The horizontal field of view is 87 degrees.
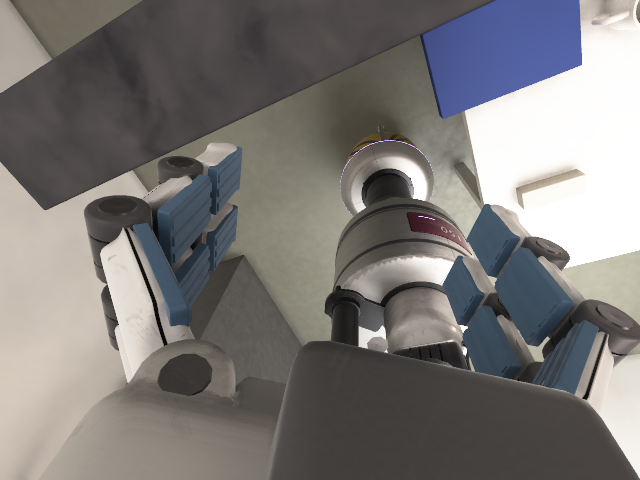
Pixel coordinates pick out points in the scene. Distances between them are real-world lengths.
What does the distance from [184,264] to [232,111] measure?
170mm

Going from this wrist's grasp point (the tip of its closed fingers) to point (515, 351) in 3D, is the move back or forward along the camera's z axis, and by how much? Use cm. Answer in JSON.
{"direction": "back", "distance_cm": 3.3}

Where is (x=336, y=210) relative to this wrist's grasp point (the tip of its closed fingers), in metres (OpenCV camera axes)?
(0.074, -0.153, 1.636)

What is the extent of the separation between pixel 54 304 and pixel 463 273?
4.960 ft

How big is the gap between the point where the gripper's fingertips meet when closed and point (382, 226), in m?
0.604

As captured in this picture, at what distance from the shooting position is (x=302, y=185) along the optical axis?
1.729 m

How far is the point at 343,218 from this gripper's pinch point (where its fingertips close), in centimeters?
166.4

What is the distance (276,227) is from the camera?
187.7 cm

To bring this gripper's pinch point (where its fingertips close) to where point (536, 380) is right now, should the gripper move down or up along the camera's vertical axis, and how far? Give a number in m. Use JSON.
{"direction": "down", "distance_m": 0.040}

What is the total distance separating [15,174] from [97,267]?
0.303 metres

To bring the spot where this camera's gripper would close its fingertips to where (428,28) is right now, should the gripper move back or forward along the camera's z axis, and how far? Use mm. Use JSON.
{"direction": "forward", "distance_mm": 61}

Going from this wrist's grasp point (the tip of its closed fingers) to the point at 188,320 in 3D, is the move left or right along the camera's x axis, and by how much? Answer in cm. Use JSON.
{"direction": "left", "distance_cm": 4.0}

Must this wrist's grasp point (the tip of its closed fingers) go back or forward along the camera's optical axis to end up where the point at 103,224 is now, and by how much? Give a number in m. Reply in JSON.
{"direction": "back", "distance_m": 0.070}

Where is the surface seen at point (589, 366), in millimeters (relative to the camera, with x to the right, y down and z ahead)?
(59, 27, 73)

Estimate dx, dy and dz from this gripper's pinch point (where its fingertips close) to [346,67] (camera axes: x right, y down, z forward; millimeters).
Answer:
(4, -112, 77)

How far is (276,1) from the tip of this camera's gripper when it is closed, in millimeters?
164

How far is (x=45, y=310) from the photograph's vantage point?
119.4cm

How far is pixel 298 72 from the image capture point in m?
0.231

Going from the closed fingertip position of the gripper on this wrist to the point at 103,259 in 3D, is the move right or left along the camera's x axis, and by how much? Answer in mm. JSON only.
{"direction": "left", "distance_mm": 66}

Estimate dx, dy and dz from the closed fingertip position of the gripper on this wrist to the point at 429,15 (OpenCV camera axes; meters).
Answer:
(0.054, -0.134, 0.058)
